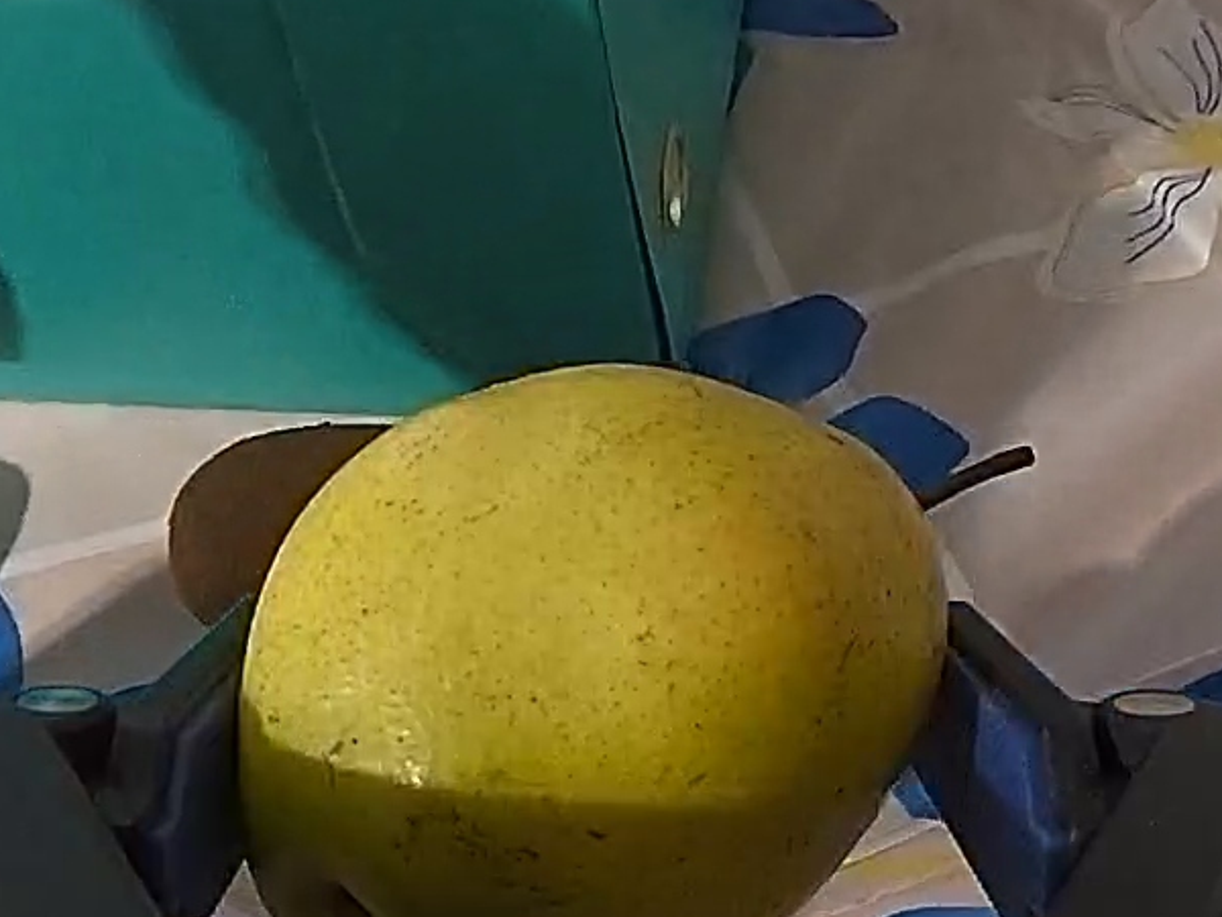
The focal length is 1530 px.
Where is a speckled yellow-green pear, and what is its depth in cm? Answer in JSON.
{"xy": [593, 689], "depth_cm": 9.9}
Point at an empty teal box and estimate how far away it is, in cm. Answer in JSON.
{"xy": [257, 159], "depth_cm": 25.0}
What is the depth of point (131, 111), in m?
0.25
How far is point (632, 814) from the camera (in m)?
0.10
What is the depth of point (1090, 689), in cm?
24.1
